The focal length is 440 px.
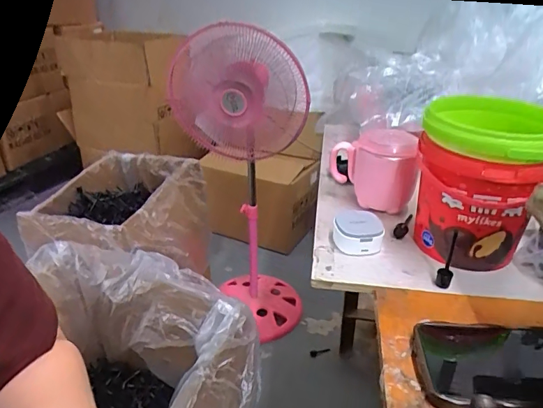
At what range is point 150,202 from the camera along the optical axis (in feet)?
3.709

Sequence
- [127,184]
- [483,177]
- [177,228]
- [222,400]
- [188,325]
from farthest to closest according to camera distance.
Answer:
[127,184] → [177,228] → [188,325] → [222,400] → [483,177]

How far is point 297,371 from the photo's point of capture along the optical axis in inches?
46.85

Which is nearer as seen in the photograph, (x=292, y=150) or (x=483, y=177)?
(x=483, y=177)

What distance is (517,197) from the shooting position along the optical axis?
0.407 metres

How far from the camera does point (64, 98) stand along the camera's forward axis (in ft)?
7.160

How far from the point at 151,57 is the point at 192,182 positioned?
2.013 ft

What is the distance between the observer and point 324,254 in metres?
0.486

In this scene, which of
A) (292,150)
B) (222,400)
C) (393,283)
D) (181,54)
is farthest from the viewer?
(292,150)

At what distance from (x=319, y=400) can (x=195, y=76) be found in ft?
2.842

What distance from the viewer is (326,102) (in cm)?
157.1

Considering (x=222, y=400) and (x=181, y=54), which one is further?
(x=181, y=54)

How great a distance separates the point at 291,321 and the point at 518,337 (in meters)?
0.926

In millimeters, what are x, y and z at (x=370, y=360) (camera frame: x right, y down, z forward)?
(261, 415, 1165)

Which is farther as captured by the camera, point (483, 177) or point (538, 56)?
point (538, 56)

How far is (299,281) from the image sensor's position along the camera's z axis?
161.8 centimetres

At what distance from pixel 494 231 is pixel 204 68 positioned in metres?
0.805

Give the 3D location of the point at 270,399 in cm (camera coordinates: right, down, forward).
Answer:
(-0.3, 49.7, 111.7)

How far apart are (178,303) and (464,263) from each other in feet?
1.684

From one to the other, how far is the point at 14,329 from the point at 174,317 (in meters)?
0.556

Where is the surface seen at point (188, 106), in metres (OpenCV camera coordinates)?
(-0.215, -0.253, 1.145)

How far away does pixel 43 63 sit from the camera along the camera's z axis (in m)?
2.153

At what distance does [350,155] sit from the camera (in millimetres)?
584
